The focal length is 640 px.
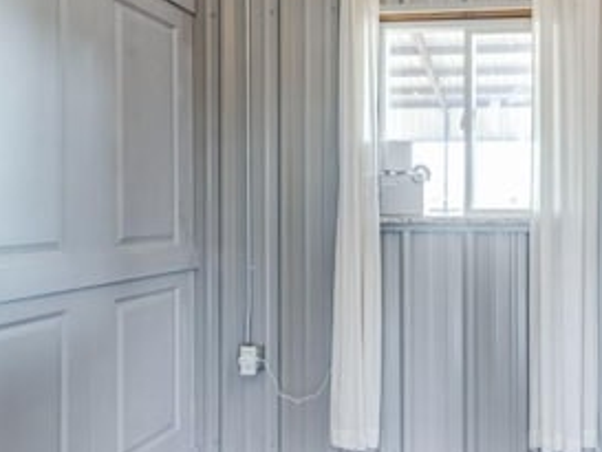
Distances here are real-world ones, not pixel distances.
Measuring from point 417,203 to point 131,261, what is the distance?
3.91ft

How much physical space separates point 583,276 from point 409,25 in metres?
1.38

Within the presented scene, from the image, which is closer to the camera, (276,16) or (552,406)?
(552,406)

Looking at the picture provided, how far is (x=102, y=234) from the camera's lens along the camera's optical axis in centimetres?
256

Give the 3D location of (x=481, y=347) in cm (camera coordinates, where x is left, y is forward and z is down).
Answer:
(-82, 276, 55)

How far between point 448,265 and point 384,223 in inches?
13.7

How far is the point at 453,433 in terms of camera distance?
2.82 meters

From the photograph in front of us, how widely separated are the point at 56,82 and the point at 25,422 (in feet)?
3.58

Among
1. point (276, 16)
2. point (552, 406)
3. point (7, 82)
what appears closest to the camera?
point (7, 82)

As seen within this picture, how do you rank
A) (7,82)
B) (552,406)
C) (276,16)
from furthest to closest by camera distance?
(276,16) > (552,406) > (7,82)

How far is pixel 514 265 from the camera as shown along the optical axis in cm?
271

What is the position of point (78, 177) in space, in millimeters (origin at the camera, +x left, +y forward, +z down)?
(732, 2451, -169)

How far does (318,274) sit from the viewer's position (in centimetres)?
303

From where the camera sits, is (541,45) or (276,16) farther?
(276,16)

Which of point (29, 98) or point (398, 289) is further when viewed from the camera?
point (398, 289)

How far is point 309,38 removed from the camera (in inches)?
119

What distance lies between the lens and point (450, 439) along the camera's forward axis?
2823 mm

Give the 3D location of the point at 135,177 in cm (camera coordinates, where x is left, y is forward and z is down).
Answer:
(62, 278, -20)

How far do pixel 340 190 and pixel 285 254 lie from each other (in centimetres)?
44

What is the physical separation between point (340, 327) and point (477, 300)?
0.62m

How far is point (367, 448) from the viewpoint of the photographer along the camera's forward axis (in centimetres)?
287

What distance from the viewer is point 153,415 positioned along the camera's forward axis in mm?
2908

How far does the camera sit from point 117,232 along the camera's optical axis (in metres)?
2.66
